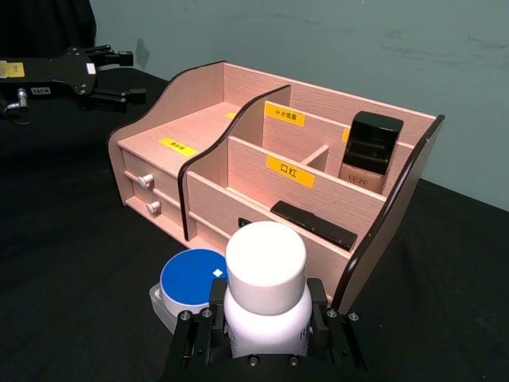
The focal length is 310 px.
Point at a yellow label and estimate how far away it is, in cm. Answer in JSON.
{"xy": [290, 170], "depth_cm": 27.6}
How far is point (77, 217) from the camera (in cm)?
35.9
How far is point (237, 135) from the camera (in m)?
0.320
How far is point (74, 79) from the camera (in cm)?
35.2
